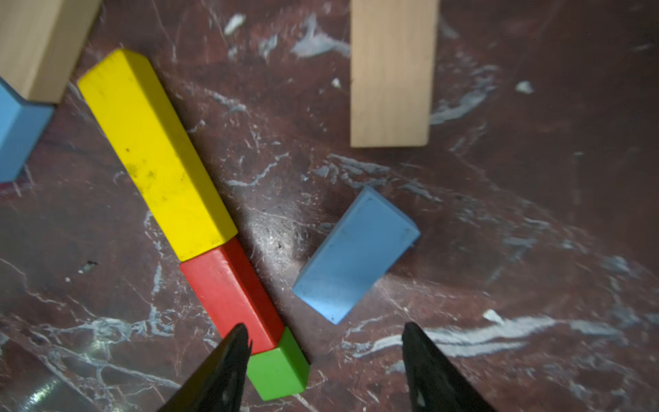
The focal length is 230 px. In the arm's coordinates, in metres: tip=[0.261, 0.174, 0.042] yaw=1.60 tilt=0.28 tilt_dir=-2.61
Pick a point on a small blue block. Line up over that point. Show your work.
Small blue block: at (374, 233)
Spot straight below the gripper: (331, 303)
Offset right in the image ~ 0.019 m
Offset up in the image ~ 0.035 m
Image right, in the arm's axes = (cos(yaw), sin(yaw)) = (cos(1.60), sin(1.60)) = (-0.029, 1.000)
Image up, in the arm's axes = (-sin(yaw), cos(yaw)) = (-1.000, -0.029)
Move = offset right * image right + offset up * image up = 0.019 * (-0.029, 1.000) + 0.035 * (-1.000, -0.029) = (-0.036, 0.018) m
Goal = tip + move = (0.261, 0.174) + (-0.036, 0.018) = (0.225, 0.192) m
Length of the move = sqrt((-0.036)**2 + 0.018**2) = 0.040 m
Lined up already (within 0.02 m)? 0.040 >= 0.02, so no
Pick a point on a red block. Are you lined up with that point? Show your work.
Red block: at (220, 273)
Spot straight below the gripper: (331, 303)
Offset right in the image ~ -0.058 m
Offset up in the image ~ 0.011 m
Image right, in the arm's axes = (cos(yaw), sin(yaw)) = (cos(1.60), sin(1.60)) = (-0.029, 1.000)
Image up, in the arm's axes = (-sin(yaw), cos(yaw)) = (-1.000, -0.029)
Move = offset right * image right + offset up * image up = -0.058 * (-0.029, 1.000) + 0.011 * (-1.000, -0.029) = (-0.009, -0.058) m
Goal = tip + move = (0.261, 0.174) + (-0.009, -0.058) = (0.252, 0.116) m
Length of the move = sqrt((-0.009)**2 + (-0.058)**2) = 0.059 m
Lined up (within 0.02 m)? 0.059 >= 0.02, so no
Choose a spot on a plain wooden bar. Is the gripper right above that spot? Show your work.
Plain wooden bar: at (394, 26)
Spot straight below the gripper: (331, 303)
Offset right in the image ~ 0.022 m
Offset up in the image ~ 0.109 m
Image right, in the arm's axes = (cos(yaw), sin(yaw)) = (cos(1.60), sin(1.60)) = (-0.029, 1.000)
Image up, in the arm's axes = (-sin(yaw), cos(yaw)) = (-1.000, -0.029)
Move = offset right * image right + offset up * image up = 0.022 * (-0.029, 1.000) + 0.109 * (-1.000, -0.029) = (-0.110, 0.019) m
Goal = tip + move = (0.261, 0.174) + (-0.110, 0.019) = (0.151, 0.193) m
Length of the move = sqrt((-0.110)**2 + 0.019**2) = 0.112 m
Lined up (within 0.02 m)? 0.112 >= 0.02, so no
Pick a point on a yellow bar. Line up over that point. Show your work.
Yellow bar: at (122, 90)
Spot straight below the gripper: (331, 303)
Offset right in the image ~ -0.093 m
Offset up in the image ~ 0.092 m
Image right, in the arm's axes = (cos(yaw), sin(yaw)) = (cos(1.60), sin(1.60)) = (-0.029, 1.000)
Image up, in the arm's axes = (-sin(yaw), cos(yaw)) = (-1.000, -0.029)
Move = offset right * image right + offset up * image up = -0.093 * (-0.029, 1.000) + 0.092 * (-1.000, -0.029) = (-0.089, -0.096) m
Goal = tip + move = (0.261, 0.174) + (-0.089, -0.096) = (0.172, 0.078) m
Length of the move = sqrt((-0.089)**2 + (-0.096)**2) = 0.131 m
Lined up already (within 0.02 m)? 0.131 >= 0.02, so no
